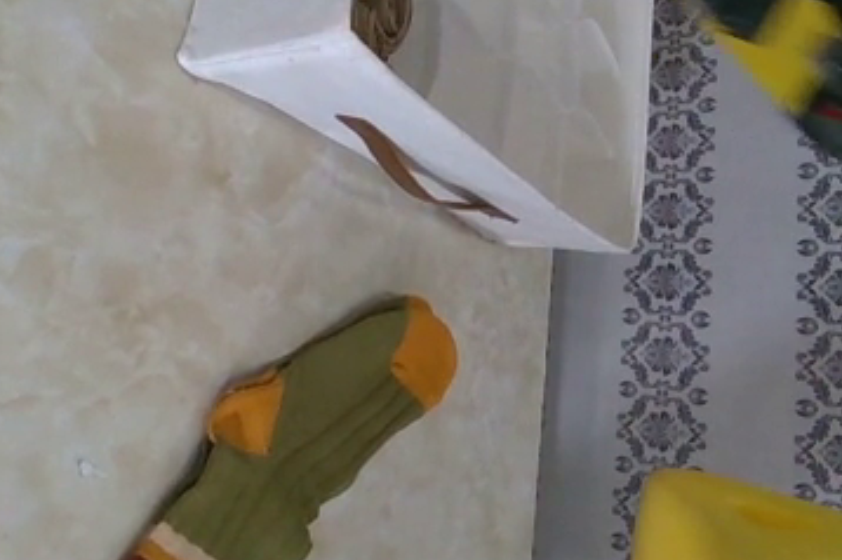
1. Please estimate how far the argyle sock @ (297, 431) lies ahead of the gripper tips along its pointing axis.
About 0.313 m.
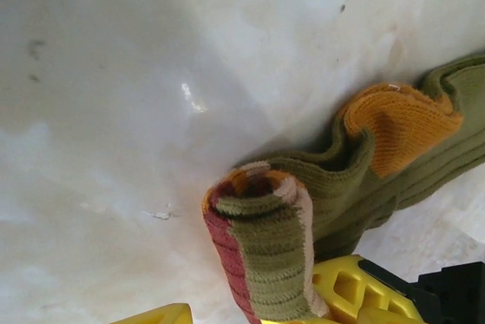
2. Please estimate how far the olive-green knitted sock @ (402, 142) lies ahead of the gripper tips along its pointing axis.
About 0.067 m.
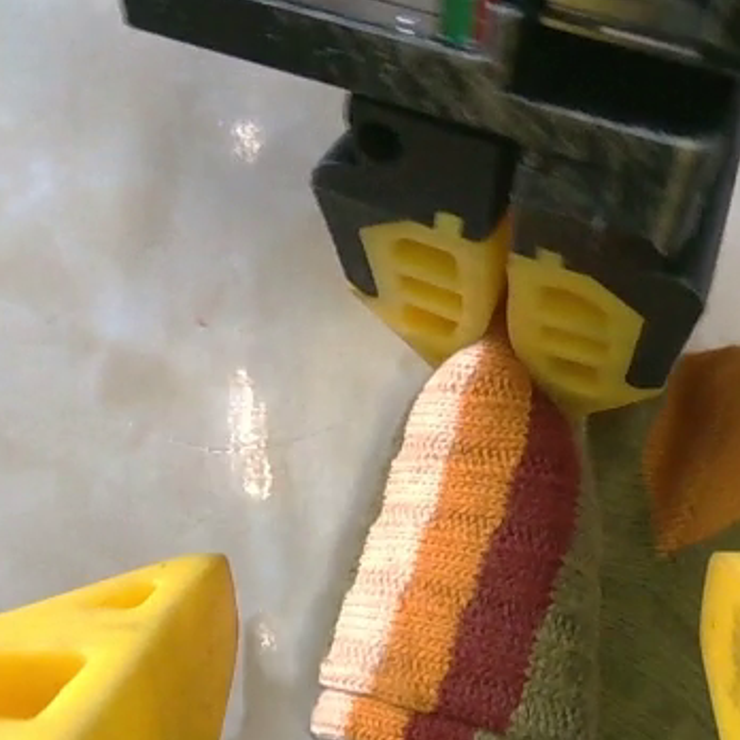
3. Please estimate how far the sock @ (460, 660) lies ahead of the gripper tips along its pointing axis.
About 0.017 m.
